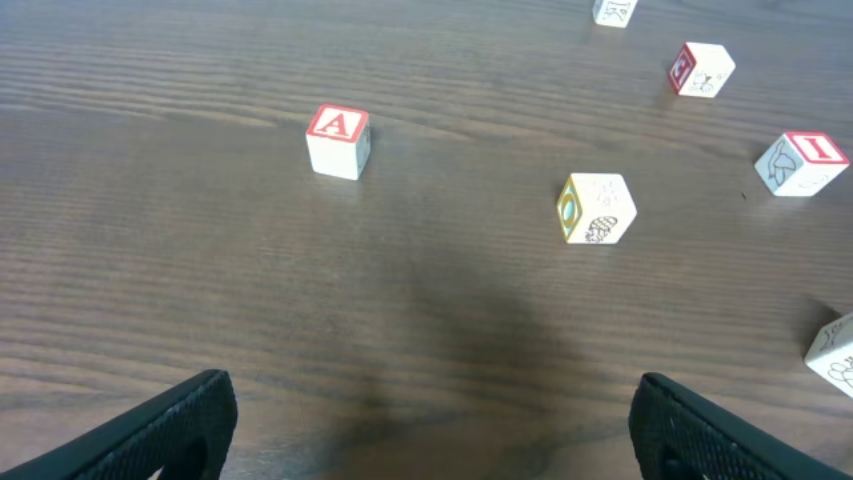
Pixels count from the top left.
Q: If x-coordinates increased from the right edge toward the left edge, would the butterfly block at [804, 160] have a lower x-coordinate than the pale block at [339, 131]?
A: yes
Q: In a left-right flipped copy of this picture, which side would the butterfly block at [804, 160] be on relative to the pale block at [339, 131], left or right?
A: left
